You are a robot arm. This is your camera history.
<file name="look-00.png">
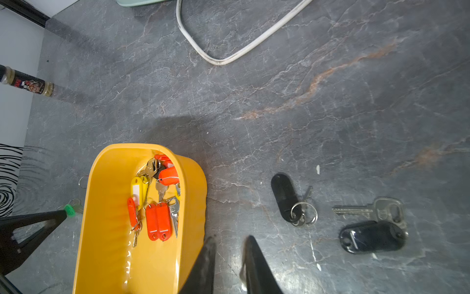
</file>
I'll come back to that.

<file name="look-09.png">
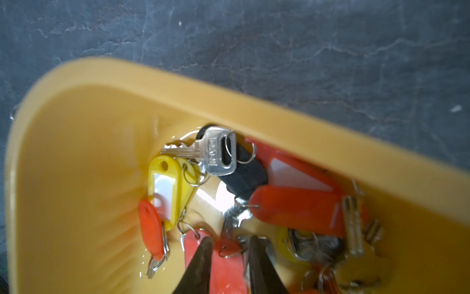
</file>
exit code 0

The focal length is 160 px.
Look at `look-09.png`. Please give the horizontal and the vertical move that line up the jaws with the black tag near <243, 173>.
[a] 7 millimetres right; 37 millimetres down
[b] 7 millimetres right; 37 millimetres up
b
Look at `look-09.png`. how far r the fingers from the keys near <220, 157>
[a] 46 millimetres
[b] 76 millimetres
a
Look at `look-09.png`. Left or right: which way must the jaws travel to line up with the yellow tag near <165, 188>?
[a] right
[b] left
b
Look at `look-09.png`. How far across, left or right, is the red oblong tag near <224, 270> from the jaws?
4 millimetres left
